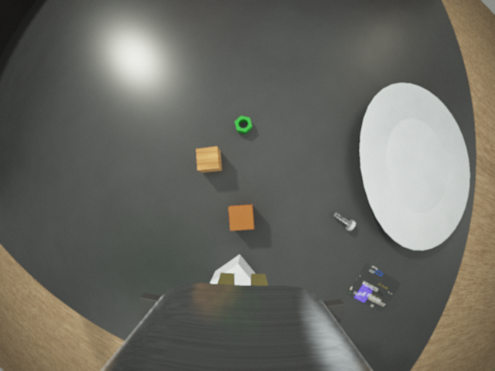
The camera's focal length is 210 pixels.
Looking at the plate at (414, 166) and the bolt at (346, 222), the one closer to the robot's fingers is the bolt.
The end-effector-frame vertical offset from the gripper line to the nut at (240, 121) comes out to 149 mm up.
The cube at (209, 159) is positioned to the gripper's left.
